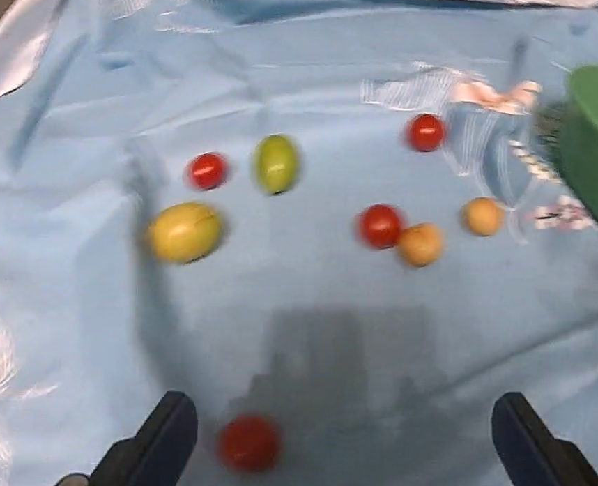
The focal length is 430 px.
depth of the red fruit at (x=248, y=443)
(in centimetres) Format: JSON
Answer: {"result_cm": 17.1}
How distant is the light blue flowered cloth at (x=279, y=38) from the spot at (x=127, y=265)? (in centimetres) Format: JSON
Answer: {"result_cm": 37.1}
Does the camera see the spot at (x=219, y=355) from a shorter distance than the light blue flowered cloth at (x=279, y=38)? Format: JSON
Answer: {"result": true}
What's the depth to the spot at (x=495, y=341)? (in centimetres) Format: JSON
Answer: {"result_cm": 21.6}
